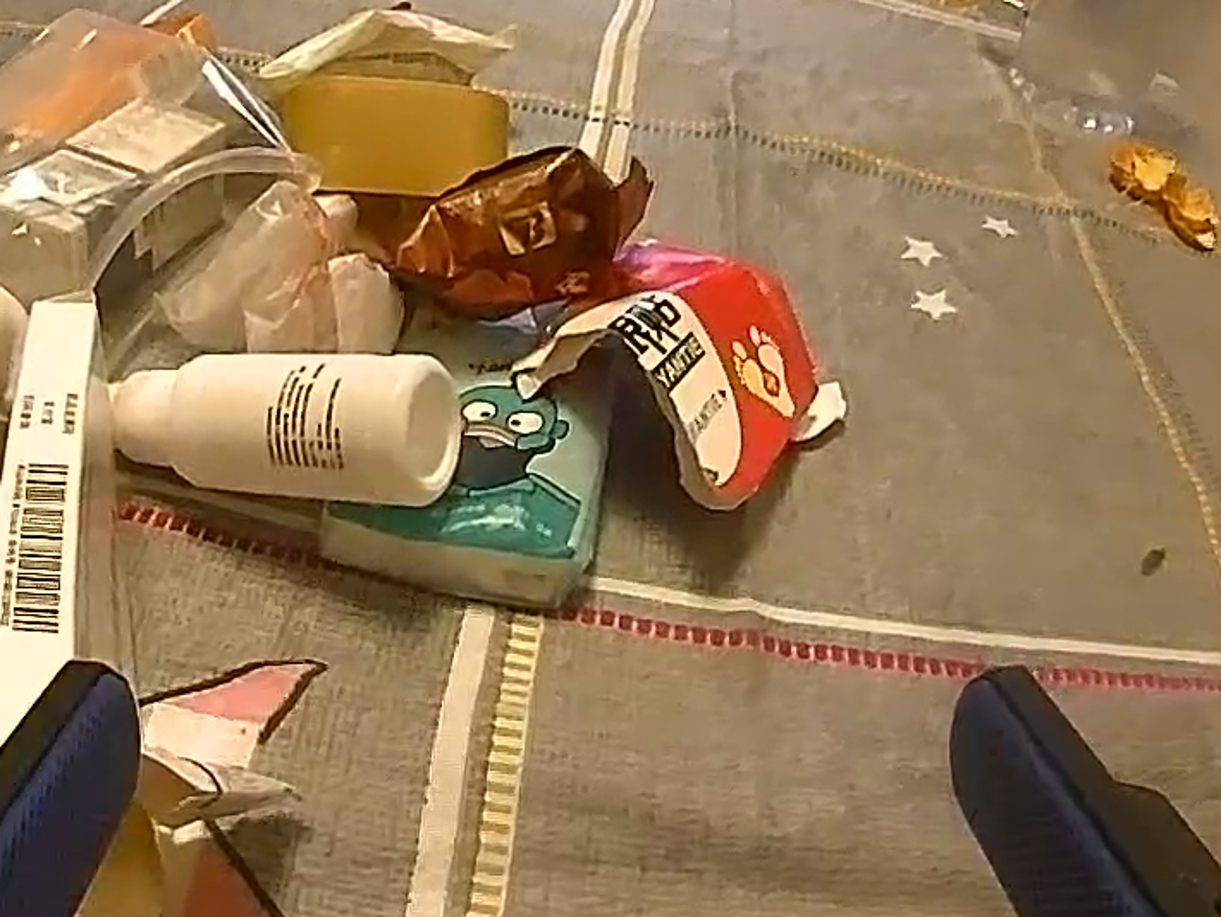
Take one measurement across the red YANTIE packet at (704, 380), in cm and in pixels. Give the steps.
Actual span ≈ 5.6 cm
Endpoints: (616, 294), (782, 456)
Span in the image = √((782 − 616)² + (456 − 294)²) = 232 px
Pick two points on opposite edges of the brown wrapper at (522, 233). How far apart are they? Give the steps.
Actual span ≈ 3.6 cm
Endpoints: (501, 162), (544, 305)
Span in the image = √((544 − 501)² + (305 − 162)²) = 149 px
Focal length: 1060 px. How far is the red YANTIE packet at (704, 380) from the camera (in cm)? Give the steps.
Distance from the camera = focal length × actual span ÷ span in the image = 1060 × 5.6 ÷ 232 = 25.6 cm
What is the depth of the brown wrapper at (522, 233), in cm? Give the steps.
Distance from the camera = focal length × actual span ÷ span in the image = 1060 × 3.6 ÷ 149 = 25.6 cm
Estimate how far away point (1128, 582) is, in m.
0.249
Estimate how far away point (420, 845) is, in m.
0.176
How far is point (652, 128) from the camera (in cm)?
41.1
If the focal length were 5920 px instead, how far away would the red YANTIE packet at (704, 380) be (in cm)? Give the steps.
Distance from the camera = focal length × actual span ÷ span in the image = 5920 × 5.6 ÷ 232 = 142.9 cm
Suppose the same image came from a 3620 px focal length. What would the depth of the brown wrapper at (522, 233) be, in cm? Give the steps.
Distance from the camera = focal length × actual span ÷ span in the image = 3620 × 3.6 ÷ 149 = 87.5 cm
